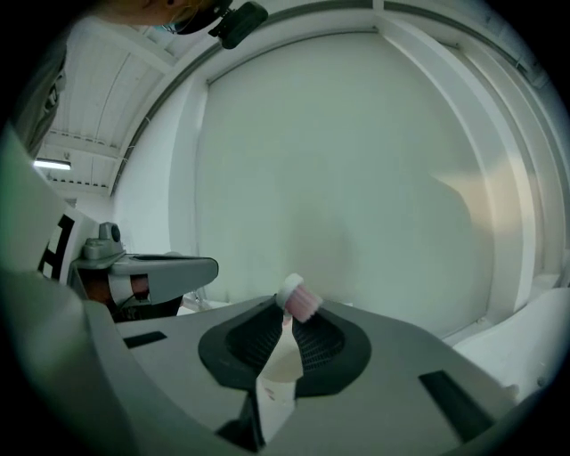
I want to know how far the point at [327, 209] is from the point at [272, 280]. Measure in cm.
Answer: 35.2
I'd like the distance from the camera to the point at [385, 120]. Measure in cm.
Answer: 39.4
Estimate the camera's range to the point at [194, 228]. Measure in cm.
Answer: 68.1
